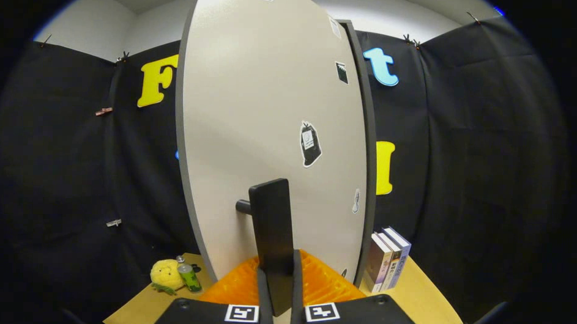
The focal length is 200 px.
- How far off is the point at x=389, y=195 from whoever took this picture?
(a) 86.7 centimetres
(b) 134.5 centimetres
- a
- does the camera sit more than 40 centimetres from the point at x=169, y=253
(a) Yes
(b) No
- a
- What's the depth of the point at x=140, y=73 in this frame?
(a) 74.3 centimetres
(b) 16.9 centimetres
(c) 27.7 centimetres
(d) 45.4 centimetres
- a
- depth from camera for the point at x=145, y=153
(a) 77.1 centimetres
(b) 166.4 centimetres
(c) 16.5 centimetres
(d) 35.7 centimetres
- a
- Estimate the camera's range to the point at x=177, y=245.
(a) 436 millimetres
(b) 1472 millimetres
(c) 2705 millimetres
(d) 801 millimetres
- d
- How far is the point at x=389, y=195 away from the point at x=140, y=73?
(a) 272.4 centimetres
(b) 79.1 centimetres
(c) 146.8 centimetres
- c
